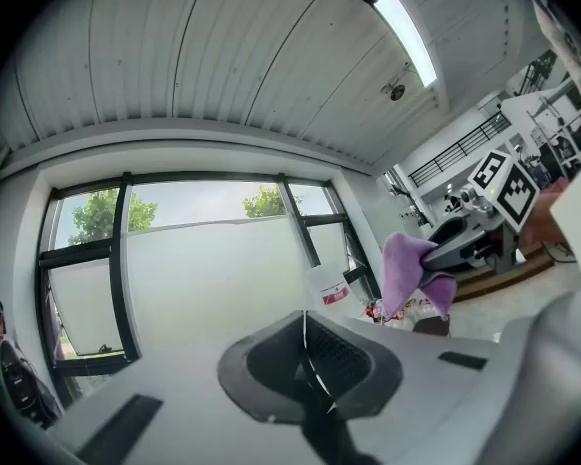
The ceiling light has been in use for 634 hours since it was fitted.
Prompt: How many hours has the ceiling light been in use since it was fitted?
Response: The ceiling light has been in use for 634 hours.

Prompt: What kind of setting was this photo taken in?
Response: It was taken indoors, in a room with a large dark-framed window and a pale panelled ceiling.

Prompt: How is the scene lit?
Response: Daylight from the window plus a ceiling light

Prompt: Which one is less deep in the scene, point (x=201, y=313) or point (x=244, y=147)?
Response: point (x=201, y=313)

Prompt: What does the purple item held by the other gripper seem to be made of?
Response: It seems to be made of soft fabric.

